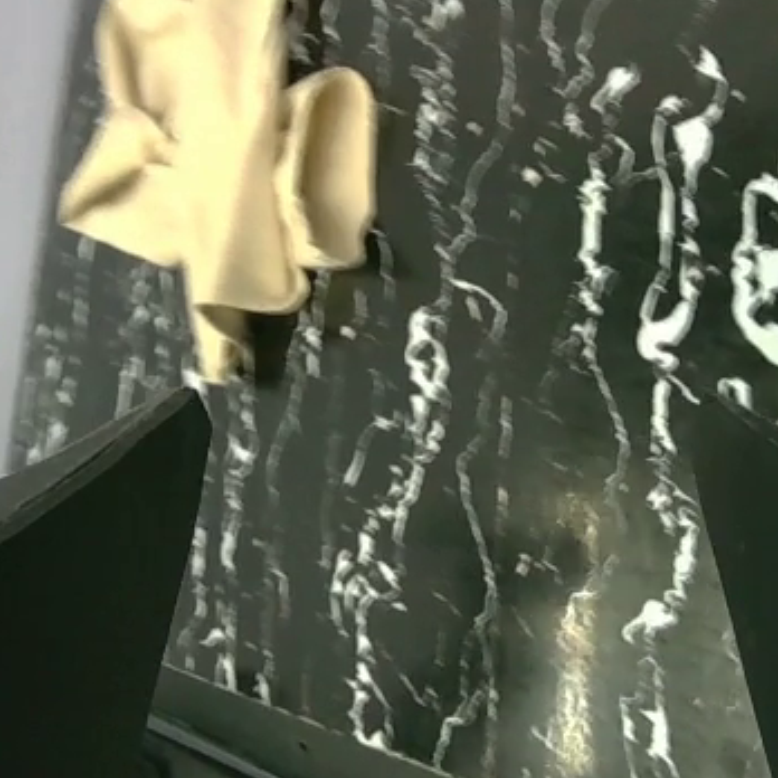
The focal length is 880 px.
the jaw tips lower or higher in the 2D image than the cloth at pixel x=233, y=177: lower
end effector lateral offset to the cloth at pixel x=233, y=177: 12.4 centimetres to the left
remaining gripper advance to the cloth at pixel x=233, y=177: 30.9 centimetres
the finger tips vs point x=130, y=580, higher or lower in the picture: higher
